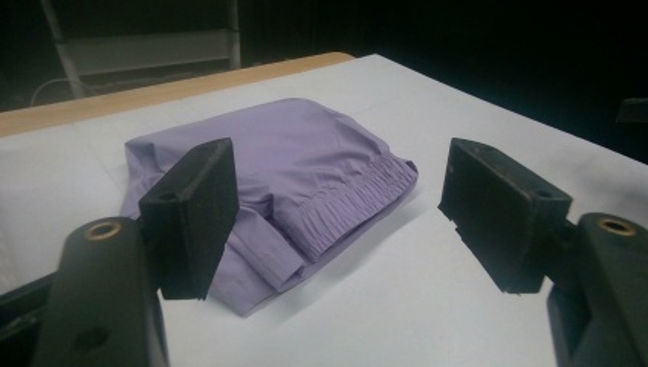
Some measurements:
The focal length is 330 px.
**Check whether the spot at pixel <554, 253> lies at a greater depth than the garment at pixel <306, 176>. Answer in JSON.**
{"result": false}

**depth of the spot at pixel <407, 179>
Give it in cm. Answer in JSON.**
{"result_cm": 28.9}

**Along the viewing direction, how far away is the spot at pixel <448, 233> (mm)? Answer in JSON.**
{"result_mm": 291}

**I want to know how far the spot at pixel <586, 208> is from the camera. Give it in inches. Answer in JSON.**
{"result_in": 13.6}

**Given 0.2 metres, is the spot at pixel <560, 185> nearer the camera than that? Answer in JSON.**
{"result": false}

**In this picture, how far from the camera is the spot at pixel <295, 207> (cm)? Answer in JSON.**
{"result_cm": 23.8}

